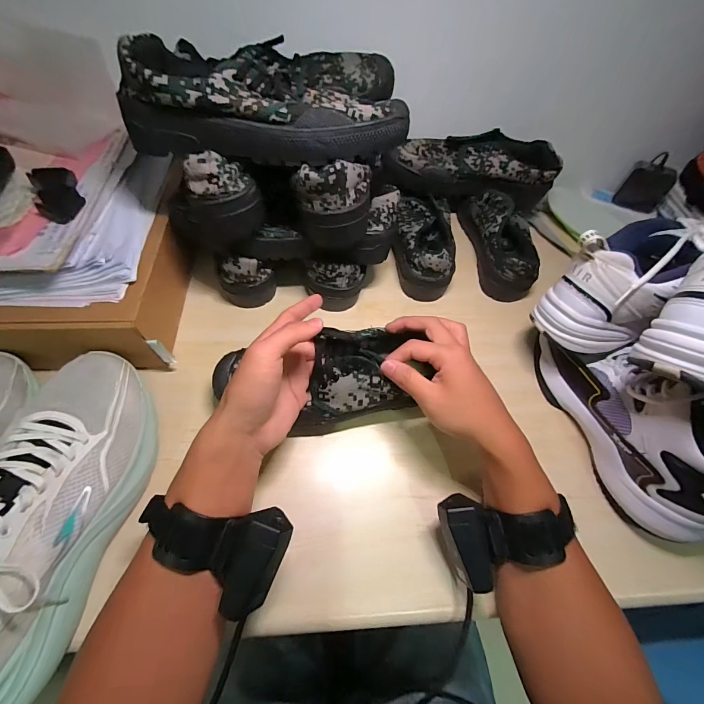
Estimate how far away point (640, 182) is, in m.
0.533
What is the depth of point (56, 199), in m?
0.334
